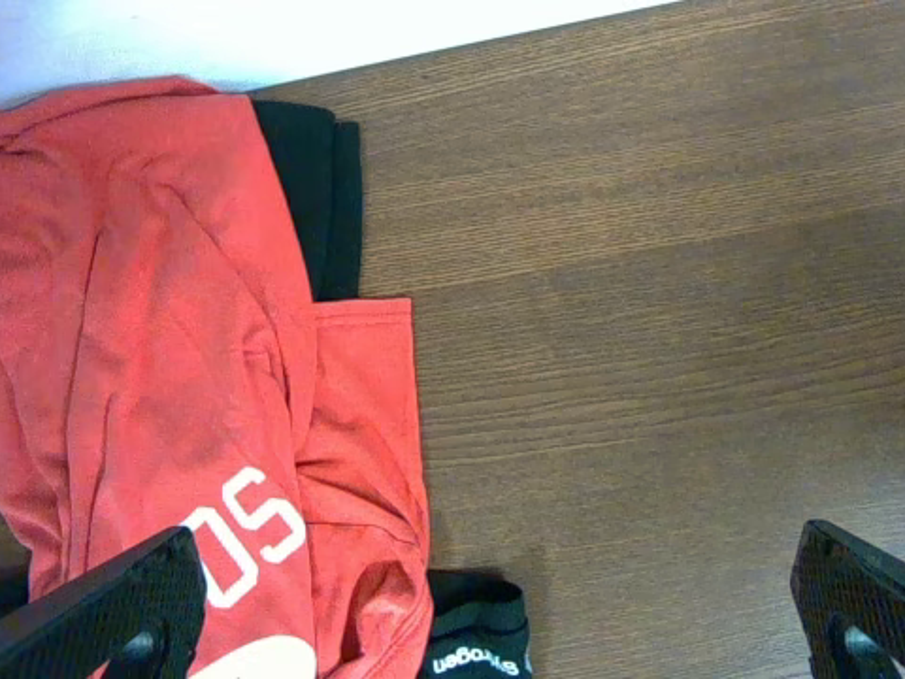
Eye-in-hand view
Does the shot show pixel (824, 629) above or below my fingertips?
Below
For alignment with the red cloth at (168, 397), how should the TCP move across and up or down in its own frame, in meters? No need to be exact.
Left: 0.18 m / down: 0.10 m
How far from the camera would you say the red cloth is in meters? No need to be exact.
About 0.34 m
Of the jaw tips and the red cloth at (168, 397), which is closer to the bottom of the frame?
The jaw tips
